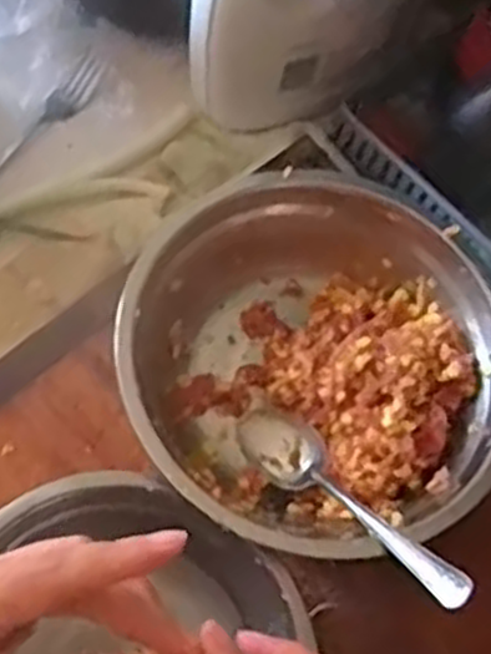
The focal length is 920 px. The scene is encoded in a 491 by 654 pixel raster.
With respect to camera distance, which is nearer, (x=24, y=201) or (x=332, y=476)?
(x=332, y=476)

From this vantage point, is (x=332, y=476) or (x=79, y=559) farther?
(x=332, y=476)

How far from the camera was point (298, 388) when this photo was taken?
0.51 m

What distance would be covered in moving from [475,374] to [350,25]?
0.24 m

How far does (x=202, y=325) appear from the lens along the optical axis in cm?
54.0

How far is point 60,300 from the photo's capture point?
575 mm

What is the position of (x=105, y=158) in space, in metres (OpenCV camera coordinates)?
(-0.096, -0.116, 0.622)

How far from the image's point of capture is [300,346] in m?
0.52

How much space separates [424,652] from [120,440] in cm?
19.6

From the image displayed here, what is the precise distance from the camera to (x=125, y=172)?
0.62m

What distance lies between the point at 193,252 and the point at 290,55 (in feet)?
0.53

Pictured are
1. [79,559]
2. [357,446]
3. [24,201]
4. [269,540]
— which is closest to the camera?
[79,559]

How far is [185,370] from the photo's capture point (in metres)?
0.53

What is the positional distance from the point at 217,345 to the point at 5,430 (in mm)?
132

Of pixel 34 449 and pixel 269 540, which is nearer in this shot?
pixel 269 540

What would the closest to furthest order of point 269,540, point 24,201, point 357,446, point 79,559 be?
point 79,559
point 269,540
point 357,446
point 24,201

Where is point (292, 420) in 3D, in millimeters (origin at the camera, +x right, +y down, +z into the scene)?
(25, 52, 519)

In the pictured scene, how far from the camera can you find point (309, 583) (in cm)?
50.0

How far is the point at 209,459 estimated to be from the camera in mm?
512

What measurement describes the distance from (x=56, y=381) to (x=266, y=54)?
24.4 cm

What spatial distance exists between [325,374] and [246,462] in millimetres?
67

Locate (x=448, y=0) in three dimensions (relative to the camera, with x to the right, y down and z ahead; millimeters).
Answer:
(129, -210, 604)

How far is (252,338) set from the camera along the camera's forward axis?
1.793 feet
